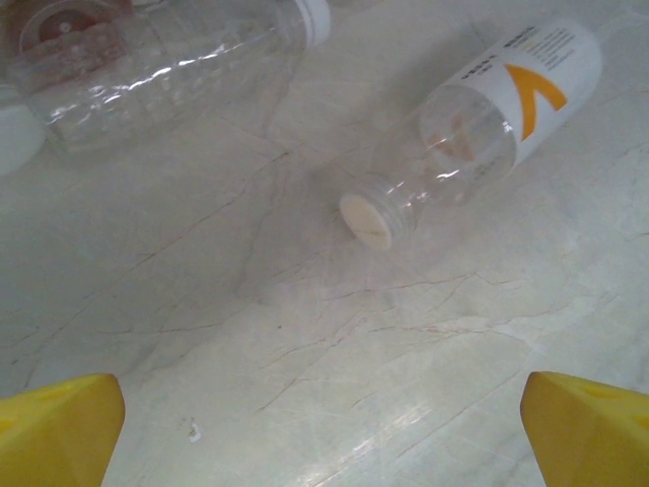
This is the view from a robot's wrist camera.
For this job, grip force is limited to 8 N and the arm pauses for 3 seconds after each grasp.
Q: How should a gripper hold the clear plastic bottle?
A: Grip it gently around the middle so the thin plastic doesn't crush.
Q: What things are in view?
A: Clear plastic bottles and yellow gripper fingertips.
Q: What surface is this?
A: A pale, marble-like surface with thin veins.
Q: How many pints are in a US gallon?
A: Eight pints.
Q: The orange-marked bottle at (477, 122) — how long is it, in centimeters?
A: ~18.3 centimetres
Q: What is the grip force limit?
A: The grip force is limited to 8 N.
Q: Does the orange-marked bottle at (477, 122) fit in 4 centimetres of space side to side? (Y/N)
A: N
